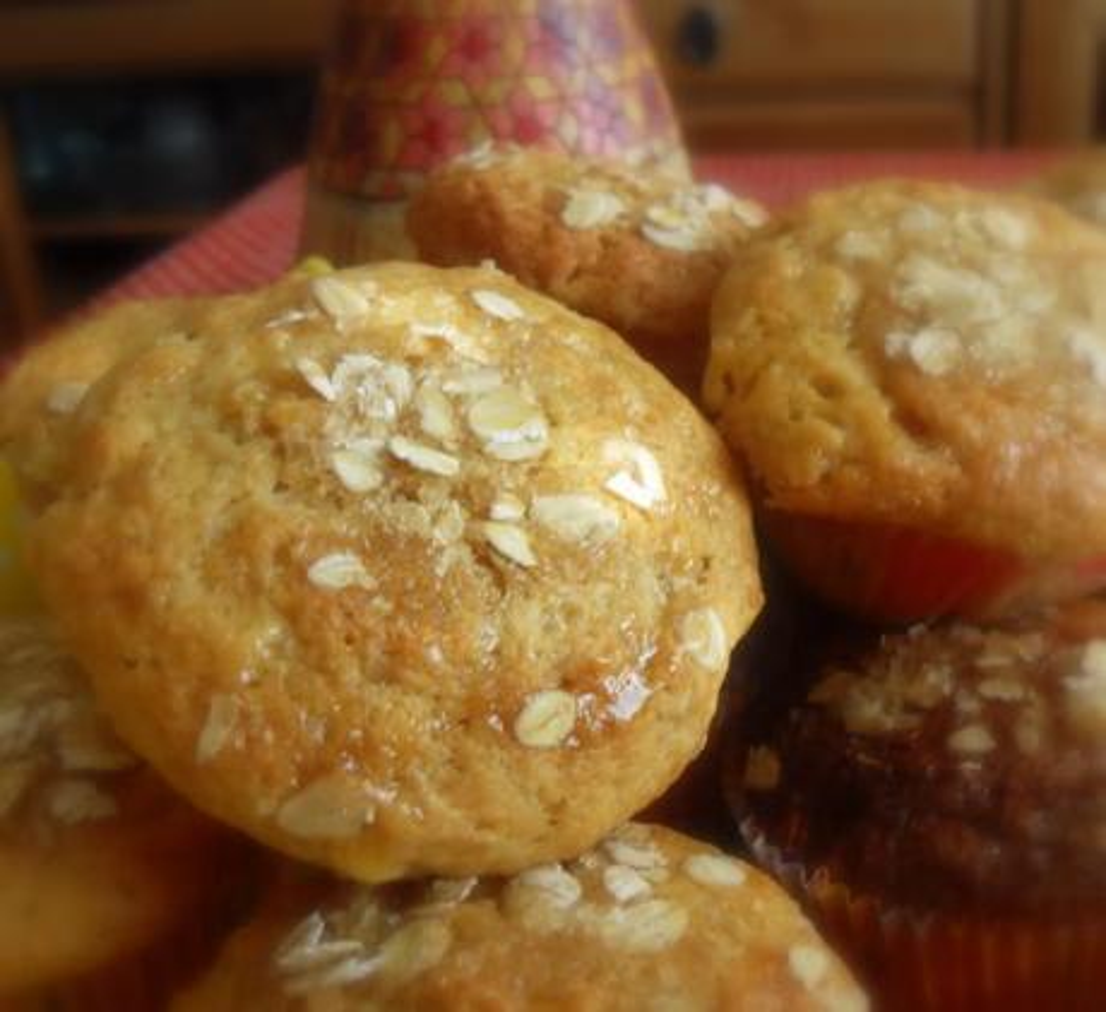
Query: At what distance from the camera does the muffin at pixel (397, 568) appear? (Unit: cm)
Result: 25.3 centimeters
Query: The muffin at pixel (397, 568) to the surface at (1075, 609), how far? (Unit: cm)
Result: 8.0 centimeters
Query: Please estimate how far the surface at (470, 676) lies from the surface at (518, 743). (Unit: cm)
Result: 0.8 centimeters
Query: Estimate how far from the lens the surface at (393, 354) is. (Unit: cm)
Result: 26.5 centimeters
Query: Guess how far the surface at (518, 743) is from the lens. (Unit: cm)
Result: 25.0 centimeters
